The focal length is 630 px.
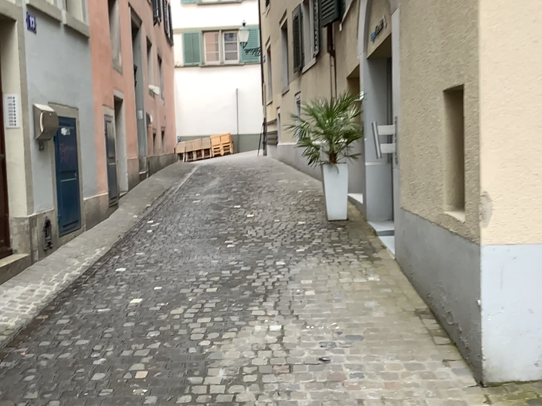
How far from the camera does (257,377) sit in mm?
3401

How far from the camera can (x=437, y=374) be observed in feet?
11.1

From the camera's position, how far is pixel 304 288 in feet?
16.4

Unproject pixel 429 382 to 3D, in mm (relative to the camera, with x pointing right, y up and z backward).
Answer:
(813, -929, -3288)

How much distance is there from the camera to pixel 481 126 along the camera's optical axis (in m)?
3.10

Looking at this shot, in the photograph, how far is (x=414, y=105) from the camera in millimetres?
4598

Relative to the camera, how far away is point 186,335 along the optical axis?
406cm

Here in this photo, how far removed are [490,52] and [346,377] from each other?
1810 mm

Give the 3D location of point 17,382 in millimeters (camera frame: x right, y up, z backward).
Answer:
(-1399, -996, -3418)

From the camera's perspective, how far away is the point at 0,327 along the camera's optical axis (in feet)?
14.1

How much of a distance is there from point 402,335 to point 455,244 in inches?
29.3

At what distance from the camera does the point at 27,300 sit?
488cm

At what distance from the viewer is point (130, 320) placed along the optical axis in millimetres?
4405

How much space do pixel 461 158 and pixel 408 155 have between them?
55.2 inches

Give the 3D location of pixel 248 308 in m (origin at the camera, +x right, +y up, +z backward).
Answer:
(-0.16, -0.77, -4.54)
